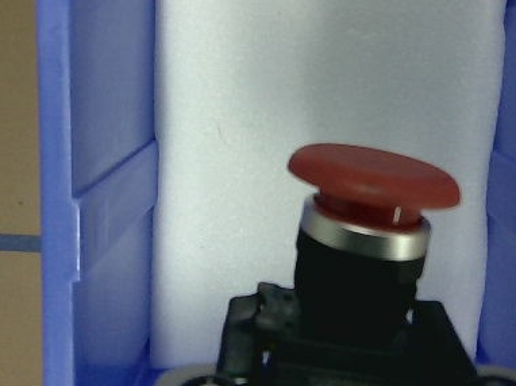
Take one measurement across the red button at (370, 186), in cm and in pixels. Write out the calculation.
Physical size ≈ 3.8 cm
Opposite edges: (291, 171), (456, 204)
Size in the image = sqrt((456 - 291)^2 + (204 - 171)^2) = 168 px
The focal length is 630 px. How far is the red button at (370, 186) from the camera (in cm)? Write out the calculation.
Distance = focal length * physical size / size in the image = 630 * 3.8 / 168 = 14.2 cm
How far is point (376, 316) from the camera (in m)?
0.135
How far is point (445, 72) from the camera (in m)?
0.310
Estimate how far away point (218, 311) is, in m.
0.325
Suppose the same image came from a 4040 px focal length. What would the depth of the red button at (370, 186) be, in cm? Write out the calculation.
Distance = focal length * physical size / size in the image = 4040 * 3.8 / 168 = 91.4 cm
